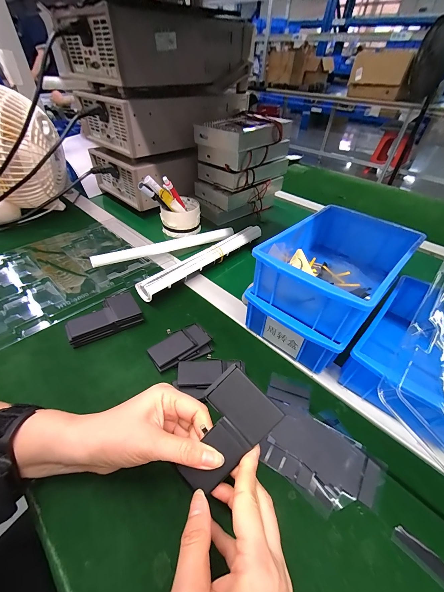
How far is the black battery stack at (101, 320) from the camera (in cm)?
35.7
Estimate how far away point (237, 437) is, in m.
0.203
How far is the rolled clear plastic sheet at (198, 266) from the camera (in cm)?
45.6
